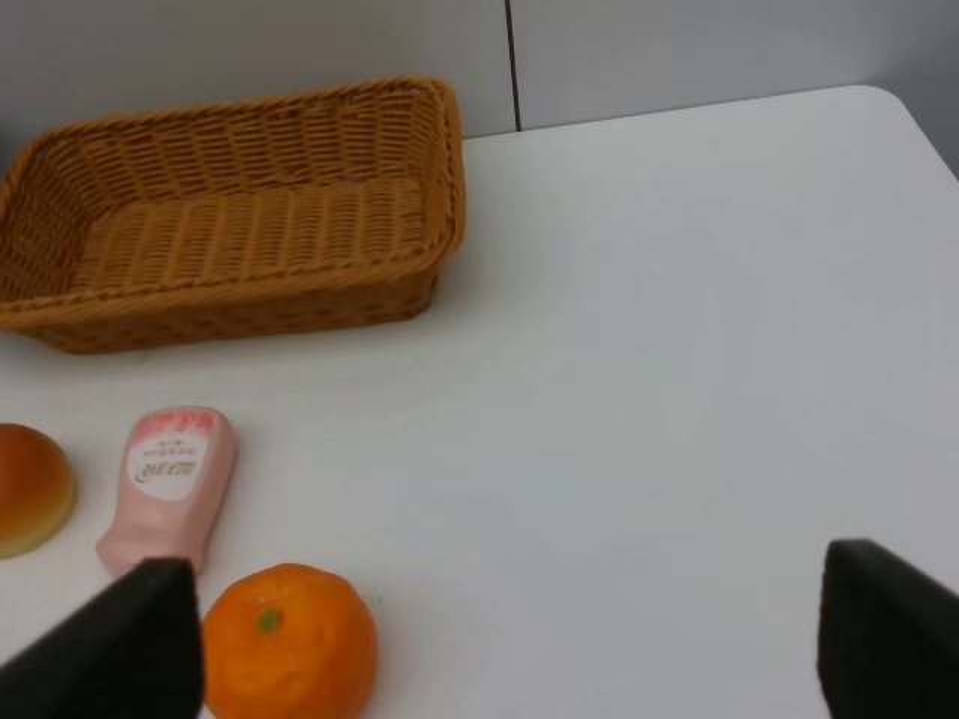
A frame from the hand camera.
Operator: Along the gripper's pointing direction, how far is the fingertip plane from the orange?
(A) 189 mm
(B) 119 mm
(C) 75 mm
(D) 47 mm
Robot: (A) 189 mm
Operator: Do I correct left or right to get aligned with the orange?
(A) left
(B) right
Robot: (A) left
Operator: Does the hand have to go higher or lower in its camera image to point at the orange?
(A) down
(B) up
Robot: (A) down
